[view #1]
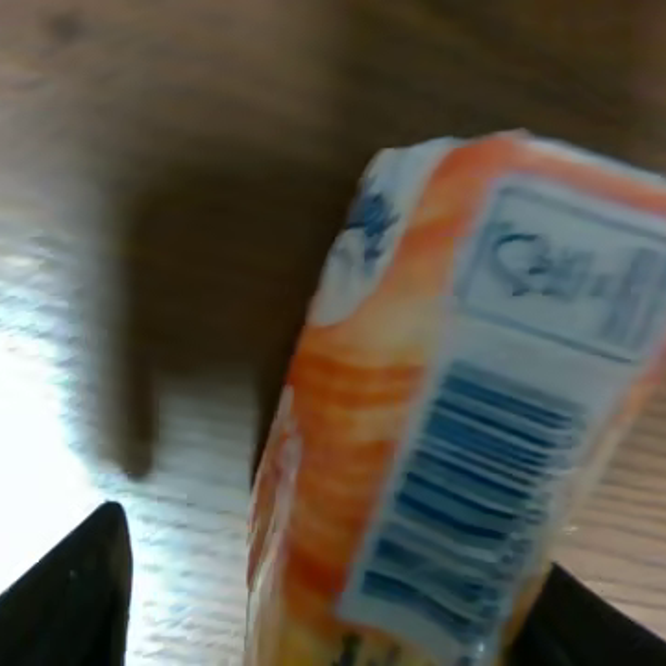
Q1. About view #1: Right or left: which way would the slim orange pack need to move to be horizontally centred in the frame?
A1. Left

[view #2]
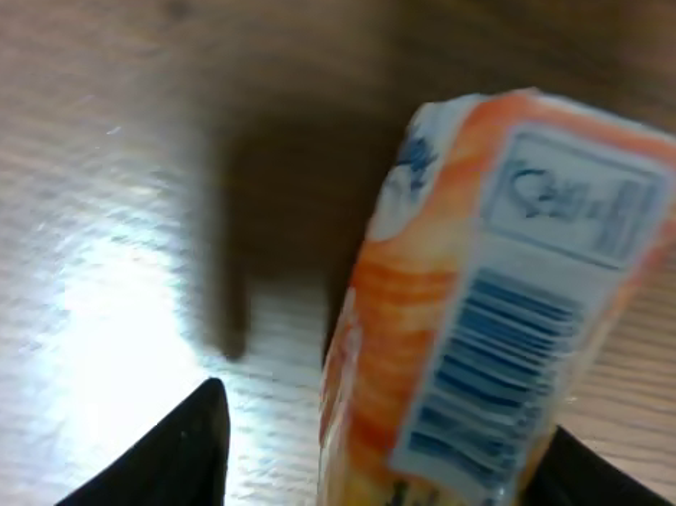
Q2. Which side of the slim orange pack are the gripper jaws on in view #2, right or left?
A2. Left

